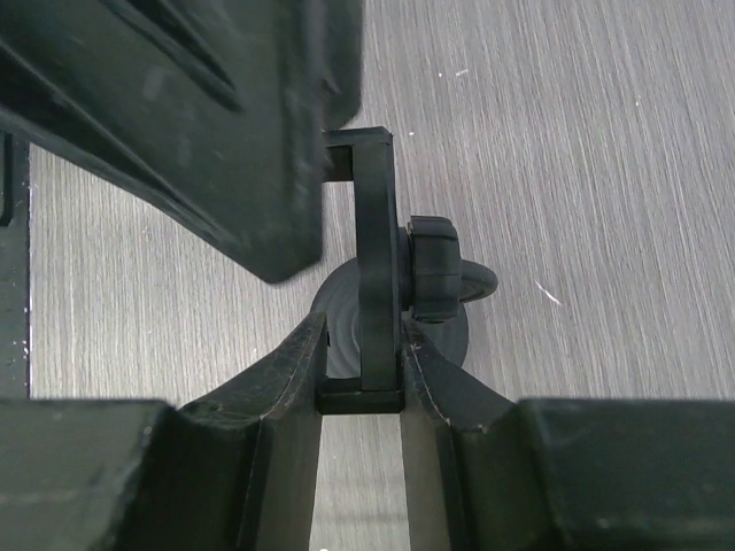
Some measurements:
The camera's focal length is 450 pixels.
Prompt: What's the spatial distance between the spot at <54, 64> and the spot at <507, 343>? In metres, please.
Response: Around 0.310 m

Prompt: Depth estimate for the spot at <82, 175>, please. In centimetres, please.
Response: Around 32.9 cm

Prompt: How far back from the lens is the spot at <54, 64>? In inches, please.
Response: Around 2.4 in

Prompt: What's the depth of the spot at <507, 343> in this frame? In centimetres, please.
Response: Around 32.5 cm

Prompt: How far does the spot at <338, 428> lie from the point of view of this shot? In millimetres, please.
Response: Around 311 mm

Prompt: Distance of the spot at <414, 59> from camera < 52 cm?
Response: Yes

